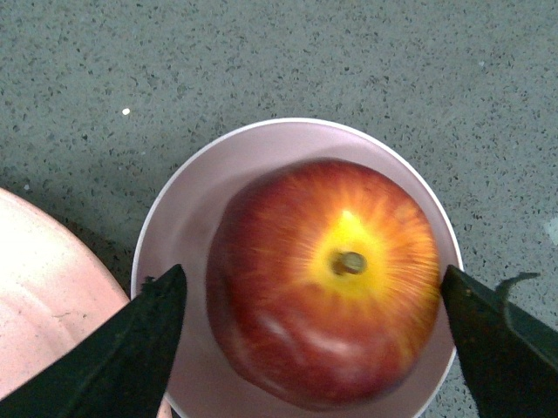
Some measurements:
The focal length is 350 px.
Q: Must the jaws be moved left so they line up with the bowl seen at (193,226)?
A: yes
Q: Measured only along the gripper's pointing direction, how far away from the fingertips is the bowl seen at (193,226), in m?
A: 0.034 m
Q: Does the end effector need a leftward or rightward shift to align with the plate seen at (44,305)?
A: left
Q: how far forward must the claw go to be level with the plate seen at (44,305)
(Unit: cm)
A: 1.9 cm
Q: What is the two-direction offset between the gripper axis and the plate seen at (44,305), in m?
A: left 0.100 m, then down 0.030 m
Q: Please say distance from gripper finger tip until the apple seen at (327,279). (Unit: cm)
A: 1.0 cm
